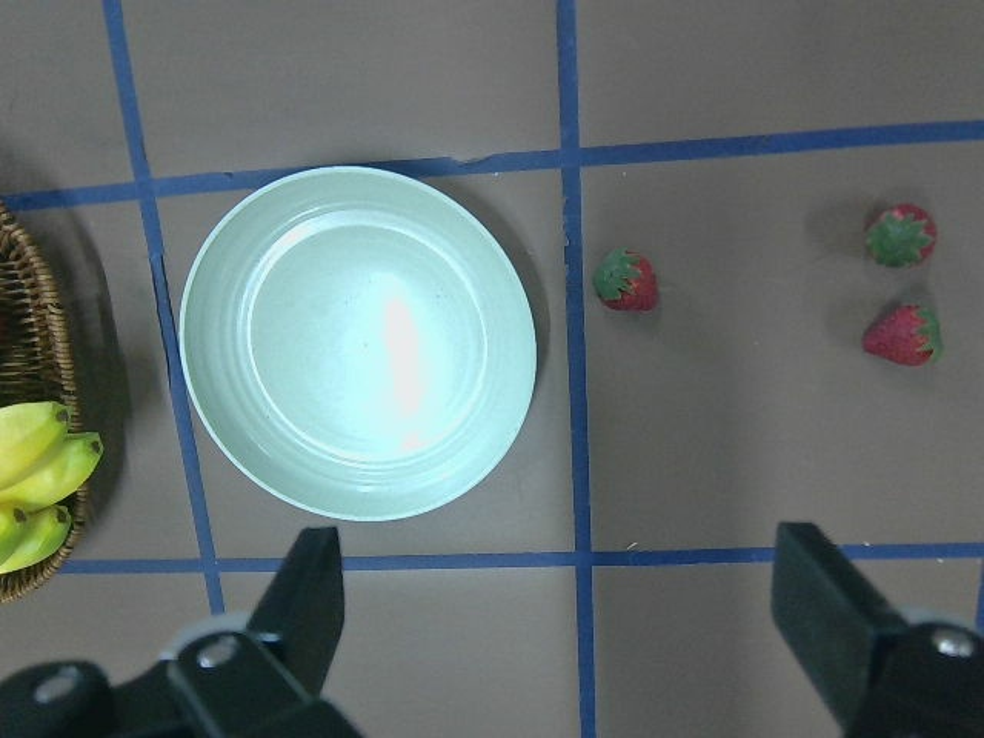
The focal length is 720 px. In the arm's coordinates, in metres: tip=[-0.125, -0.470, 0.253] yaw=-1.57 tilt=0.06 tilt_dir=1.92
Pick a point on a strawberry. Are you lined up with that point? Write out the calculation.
Strawberry: at (623, 280)
Going straight down, the gripper lands at: (560, 334)
Error right in the image ≈ 0.032 m
Error up in the image ≈ 0.033 m
Image right, in the arm's axes = (cos(yaw), sin(yaw)) = (cos(-1.57), sin(-1.57)) = (0.001, -1.000)
Image up, in the arm's axes = (-sin(yaw), cos(yaw)) = (1.000, 0.001)
Move = error right × image right + error up × image up = 0.032 × (0.001, -1.000) + 0.033 × (1.000, 0.001) = (0.033, -0.032) m
Target = tip + move = (-0.125, -0.470) + (0.033, -0.032) = (-0.092, -0.502) m
Distance to move = √(0.033² + (-0.032)²) = 0.046 m
Lined up (within 0.02 m)? 0.046 ≥ 0.02, so no
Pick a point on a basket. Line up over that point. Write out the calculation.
Basket: at (36, 352)
Going straight down, the gripper lands at: (560, 334)
Error right in the image ≈ -0.308 m
Error up in the image ≈ -0.008 m
Image right, in the arm's axes = (cos(yaw), sin(yaw)) = (cos(-1.57), sin(-1.57)) = (0.001, -1.000)
Image up, in the arm's axes = (-sin(yaw), cos(yaw)) = (1.000, 0.001)
Move = error right × image right + error up × image up = -0.308 × (0.001, -1.000) + (-0.008) × (1.000, 0.001) = (-0.008, 0.308) m
Target = tip + move = (-0.125, -0.470) + (-0.008, 0.308) = (-0.133, -0.162) m
Distance to move = √((-0.008)² + 0.308²) = 0.308 m
Lined up to begin with (within 0.02 m)? 0.308 ≥ 0.02, so no
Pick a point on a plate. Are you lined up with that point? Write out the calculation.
Plate: at (357, 329)
Going straight down, the gripper lands at: (560, 334)
Error right in the image ≈ -0.115 m
Error up in the image ≈ 0.004 m
Image right, in the arm's axes = (cos(yaw), sin(yaw)) = (cos(-1.57), sin(-1.57)) = (0.001, -1.000)
Image up, in the arm's axes = (-sin(yaw), cos(yaw)) = (1.000, 0.001)
Move = error right × image right + error up × image up = -0.115 × (0.001, -1.000) + 0.004 × (1.000, 0.001) = (0.004, 0.115) m
Target = tip + move = (-0.125, -0.470) + (0.004, 0.115) = (-0.121, -0.355) m
Distance to move = √(0.004² + 0.115²) = 0.115 m
Lined up (within 0.02 m)? 0.115 ≥ 0.02, so no
